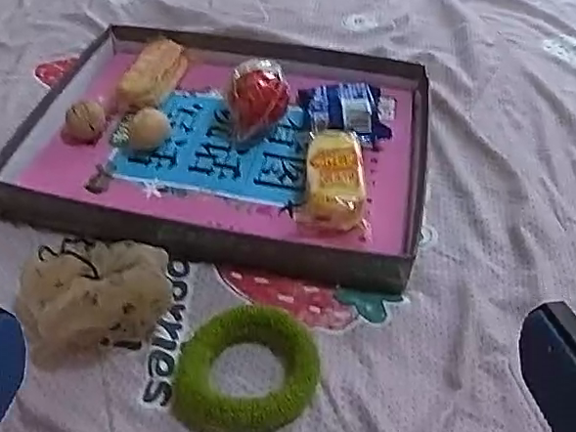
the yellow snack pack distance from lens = 41 cm
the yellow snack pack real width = 4 cm
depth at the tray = 43 cm
